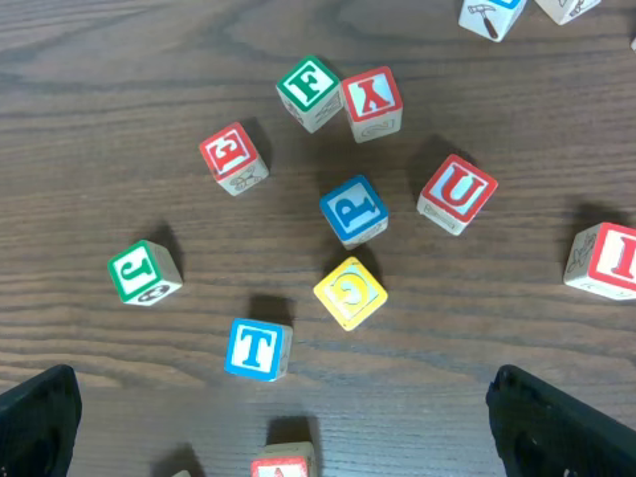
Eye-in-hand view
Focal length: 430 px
* **gripper lateral delta to the yellow cube @ column 351, row 293:** 1.5 in to the right
* **TCP proximity winner the blue-edged cube @ column 354, row 210 vs the pale block @ column 616, row 257:** the blue-edged cube
* **forward gripper travel left to the yellow cube @ column 351, row 293:** 5.0 in
